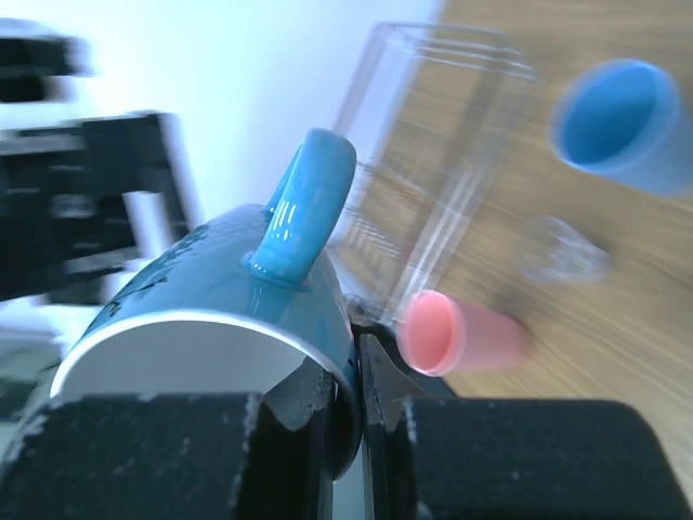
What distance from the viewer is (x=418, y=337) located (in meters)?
0.488

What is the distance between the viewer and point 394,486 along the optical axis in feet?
0.177

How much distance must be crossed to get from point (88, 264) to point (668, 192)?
476mm

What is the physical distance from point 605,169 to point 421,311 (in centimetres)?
23.4

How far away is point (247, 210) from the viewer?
0.174 metres

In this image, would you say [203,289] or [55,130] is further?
[55,130]

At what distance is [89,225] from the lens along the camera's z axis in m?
0.274

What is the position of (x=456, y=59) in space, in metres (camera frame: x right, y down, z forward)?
(0.173, -0.335, 0.691)

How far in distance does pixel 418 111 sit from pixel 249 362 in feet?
2.269

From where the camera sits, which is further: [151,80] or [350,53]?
[350,53]

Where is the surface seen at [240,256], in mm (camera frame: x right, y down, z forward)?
(-32, -2, 121)

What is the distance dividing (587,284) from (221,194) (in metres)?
0.637

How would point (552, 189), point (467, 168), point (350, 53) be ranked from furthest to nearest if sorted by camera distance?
point (350, 53) → point (467, 168) → point (552, 189)

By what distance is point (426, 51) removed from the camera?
2.505 ft

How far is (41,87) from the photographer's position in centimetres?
26.2

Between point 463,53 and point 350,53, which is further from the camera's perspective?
point 350,53

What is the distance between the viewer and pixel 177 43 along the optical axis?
66.7 centimetres

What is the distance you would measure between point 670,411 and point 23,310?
960 mm

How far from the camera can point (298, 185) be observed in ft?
0.338

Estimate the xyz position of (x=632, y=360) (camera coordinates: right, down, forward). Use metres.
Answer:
(0.269, 0.093, 0.400)

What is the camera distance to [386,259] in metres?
0.753

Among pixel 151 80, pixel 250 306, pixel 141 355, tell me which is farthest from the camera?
pixel 151 80

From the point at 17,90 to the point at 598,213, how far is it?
1.684 feet
